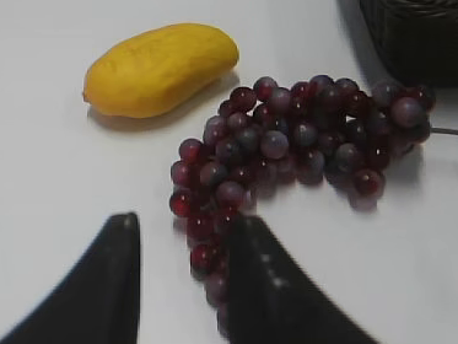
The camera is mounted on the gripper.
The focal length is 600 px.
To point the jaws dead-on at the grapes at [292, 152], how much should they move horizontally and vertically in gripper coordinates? The in-plane displacement from the gripper axis to the grapes at [292, 152] amounts to 7.6 cm to the right and 10.2 cm down.
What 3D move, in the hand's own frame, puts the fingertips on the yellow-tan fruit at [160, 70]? Go 1.2 cm to the left, 5.8 cm down and 29.9 cm forward.
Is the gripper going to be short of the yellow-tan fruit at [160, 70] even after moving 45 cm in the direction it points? Nope.
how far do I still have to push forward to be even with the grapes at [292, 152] Around 26.1 cm forward.
